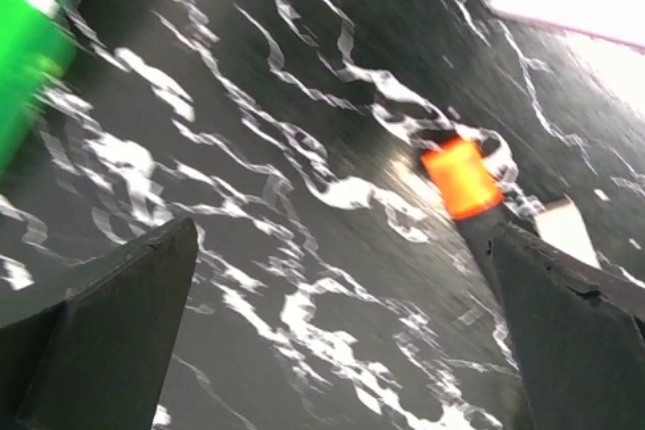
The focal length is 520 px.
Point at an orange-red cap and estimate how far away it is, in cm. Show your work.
Location: (470, 191)
Opposite edges: (446, 145), (479, 211)
Apparent size = √((479 - 446)² + (211 - 145)²) = 74 px
Real size ≈ 3.6 cm
Depth = focal length × real size / apparent size = 520 × 3.6 / 74 = 25.3 cm
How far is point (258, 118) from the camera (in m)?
0.289
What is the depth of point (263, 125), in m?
0.289
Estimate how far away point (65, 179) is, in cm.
32.5
